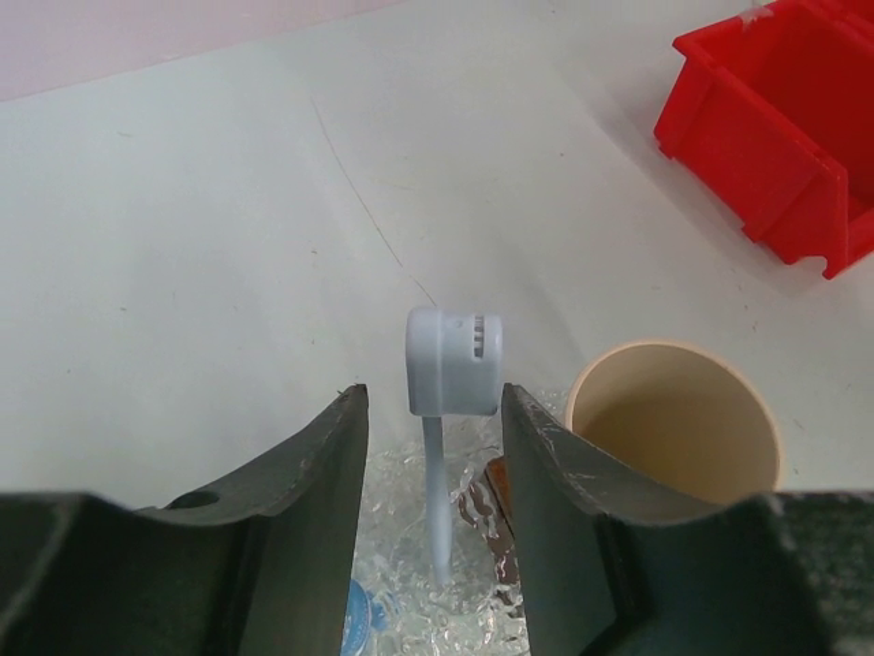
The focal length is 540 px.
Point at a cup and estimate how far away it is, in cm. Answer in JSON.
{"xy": [663, 406], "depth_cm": 23.8}
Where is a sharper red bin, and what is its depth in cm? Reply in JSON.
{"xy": [769, 112], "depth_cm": 32.0}
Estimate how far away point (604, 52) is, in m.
0.471
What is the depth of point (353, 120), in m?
0.423
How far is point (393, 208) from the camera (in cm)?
38.1
